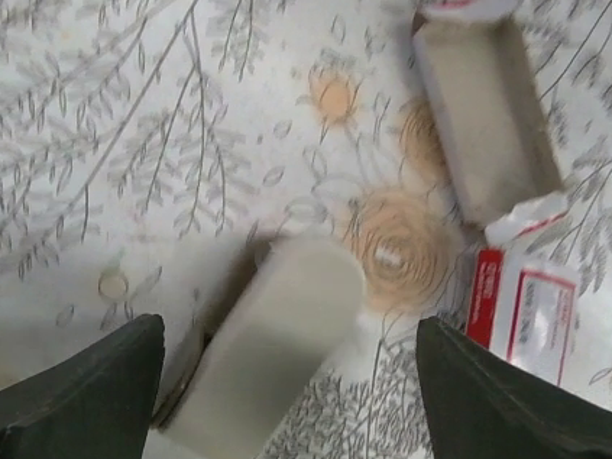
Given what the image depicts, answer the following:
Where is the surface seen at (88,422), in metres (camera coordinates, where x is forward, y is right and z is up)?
(0.095, -0.037, -0.033)

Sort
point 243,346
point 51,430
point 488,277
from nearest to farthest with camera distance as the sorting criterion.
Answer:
point 51,430 → point 243,346 → point 488,277

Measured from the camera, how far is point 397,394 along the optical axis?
0.18 m

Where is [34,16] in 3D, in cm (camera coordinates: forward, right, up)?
(15.6, -7.5, 5.9)

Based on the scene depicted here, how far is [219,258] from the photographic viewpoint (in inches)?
6.51

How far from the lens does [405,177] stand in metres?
0.19

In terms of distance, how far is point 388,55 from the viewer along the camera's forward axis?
0.629ft

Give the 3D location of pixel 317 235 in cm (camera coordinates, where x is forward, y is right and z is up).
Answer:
(17.6, 0.4, -0.2)

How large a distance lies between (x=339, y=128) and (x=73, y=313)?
3.84 inches

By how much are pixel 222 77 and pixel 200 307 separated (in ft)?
0.23

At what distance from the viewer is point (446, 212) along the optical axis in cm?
19.2

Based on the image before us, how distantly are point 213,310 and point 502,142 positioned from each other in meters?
0.12

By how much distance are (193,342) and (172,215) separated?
1.46 inches

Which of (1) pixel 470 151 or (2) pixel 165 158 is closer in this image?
(2) pixel 165 158

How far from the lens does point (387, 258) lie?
0.601ft

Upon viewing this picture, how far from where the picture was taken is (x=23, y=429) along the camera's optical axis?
0.245ft

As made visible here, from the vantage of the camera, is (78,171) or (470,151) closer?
(78,171)

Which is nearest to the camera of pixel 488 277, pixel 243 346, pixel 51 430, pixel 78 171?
pixel 51 430

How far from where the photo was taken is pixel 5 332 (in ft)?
0.47

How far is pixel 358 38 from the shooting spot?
0.19 meters

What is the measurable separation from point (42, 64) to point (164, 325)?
0.08 metres

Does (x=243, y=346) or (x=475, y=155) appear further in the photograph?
(x=475, y=155)

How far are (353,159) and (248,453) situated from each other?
0.10 m
